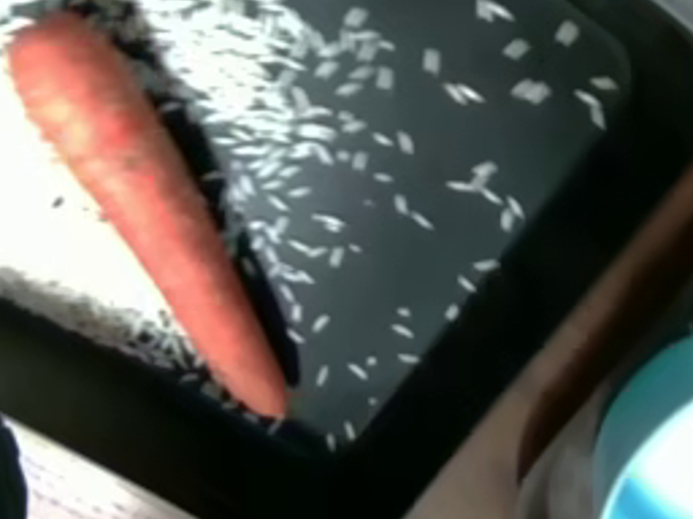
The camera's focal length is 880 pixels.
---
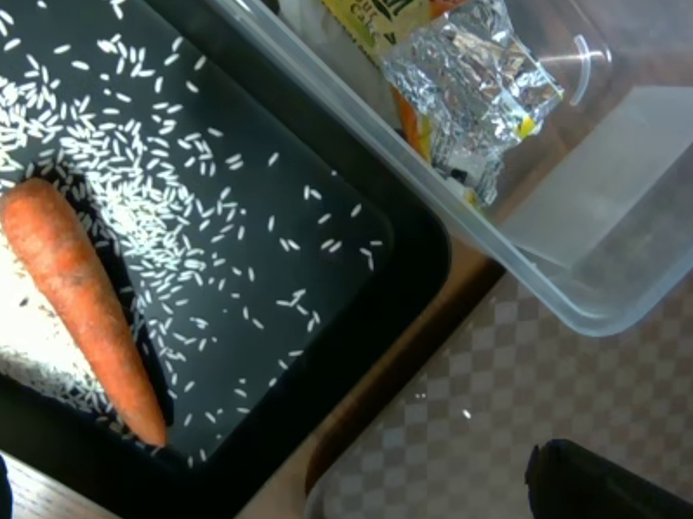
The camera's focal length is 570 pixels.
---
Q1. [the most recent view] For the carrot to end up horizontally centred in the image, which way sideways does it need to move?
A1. Right.

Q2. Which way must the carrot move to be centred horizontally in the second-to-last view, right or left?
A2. Right.

